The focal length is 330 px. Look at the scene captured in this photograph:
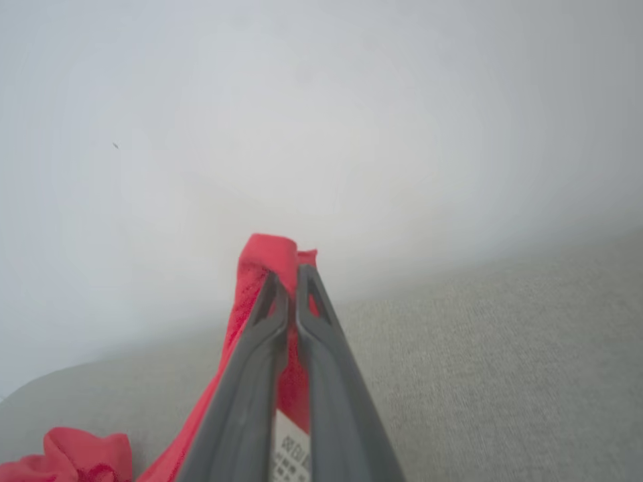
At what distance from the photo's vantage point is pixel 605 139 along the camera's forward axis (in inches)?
14.31

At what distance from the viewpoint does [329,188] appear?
0.424m

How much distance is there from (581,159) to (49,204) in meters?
0.721

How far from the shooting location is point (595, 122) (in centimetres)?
35.8

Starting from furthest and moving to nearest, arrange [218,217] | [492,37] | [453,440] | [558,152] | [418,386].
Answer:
[218,217], [558,152], [492,37], [418,386], [453,440]

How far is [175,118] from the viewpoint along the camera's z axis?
0.407 meters

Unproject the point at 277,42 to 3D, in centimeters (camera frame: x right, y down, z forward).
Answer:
(-4.7, -21.3, 36.1)

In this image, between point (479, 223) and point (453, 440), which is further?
point (479, 223)

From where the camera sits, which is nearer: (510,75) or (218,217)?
(510,75)

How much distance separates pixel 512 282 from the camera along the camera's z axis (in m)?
0.306

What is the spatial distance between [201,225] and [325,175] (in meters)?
0.195

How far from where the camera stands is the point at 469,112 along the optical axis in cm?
36.9

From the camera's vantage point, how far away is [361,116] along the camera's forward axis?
383 millimetres

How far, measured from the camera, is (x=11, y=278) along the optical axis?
56.5 cm

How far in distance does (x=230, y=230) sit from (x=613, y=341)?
42.1 cm

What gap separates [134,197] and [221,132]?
0.172 m

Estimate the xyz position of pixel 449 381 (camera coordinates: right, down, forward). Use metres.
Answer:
(0.097, 0.106, 0.242)
